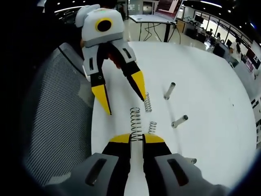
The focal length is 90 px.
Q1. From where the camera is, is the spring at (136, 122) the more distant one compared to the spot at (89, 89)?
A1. No.

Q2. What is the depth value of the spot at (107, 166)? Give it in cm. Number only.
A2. 4.4

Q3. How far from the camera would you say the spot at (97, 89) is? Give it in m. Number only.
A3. 0.124

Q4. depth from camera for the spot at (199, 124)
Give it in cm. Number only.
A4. 18.2

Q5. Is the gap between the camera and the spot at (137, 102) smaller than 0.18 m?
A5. No.

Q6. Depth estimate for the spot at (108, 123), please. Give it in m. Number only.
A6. 0.198

